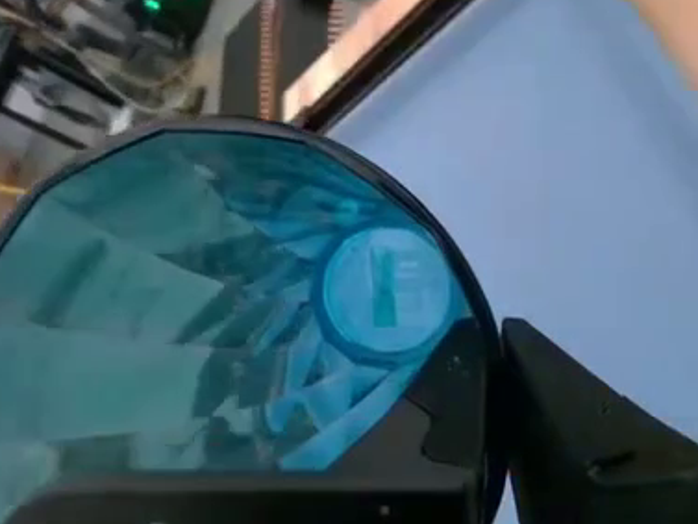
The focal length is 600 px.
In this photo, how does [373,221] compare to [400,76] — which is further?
[400,76]

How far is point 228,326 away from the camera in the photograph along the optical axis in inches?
5.56

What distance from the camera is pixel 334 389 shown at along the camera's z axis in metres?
0.14

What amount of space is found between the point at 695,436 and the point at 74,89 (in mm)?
4762

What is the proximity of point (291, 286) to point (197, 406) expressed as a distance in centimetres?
3.3

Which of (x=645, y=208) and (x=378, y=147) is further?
(x=378, y=147)

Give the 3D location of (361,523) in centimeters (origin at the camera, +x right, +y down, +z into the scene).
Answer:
(0.1, 1.6, 3.6)

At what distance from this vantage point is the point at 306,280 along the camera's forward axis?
0.459 ft

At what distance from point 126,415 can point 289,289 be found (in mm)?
43

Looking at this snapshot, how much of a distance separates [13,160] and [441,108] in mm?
5172

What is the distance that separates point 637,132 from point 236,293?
30.1 centimetres

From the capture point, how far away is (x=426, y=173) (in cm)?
48.8

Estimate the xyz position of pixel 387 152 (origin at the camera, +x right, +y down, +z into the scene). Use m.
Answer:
(0.036, -0.098, 0.540)

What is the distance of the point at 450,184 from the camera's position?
1.512 feet

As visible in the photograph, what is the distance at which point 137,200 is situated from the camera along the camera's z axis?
0.12 metres

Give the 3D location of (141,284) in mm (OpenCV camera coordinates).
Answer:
(-43, 5, 135)

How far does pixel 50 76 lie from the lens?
169.64 inches

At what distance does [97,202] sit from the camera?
0.409 ft

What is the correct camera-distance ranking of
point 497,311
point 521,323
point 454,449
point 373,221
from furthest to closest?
1. point 497,311
2. point 373,221
3. point 521,323
4. point 454,449

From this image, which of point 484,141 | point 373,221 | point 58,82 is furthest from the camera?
point 58,82

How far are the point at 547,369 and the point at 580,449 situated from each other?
0.071 feet

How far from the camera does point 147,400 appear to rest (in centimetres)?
13.6

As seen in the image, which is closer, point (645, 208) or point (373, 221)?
point (373, 221)
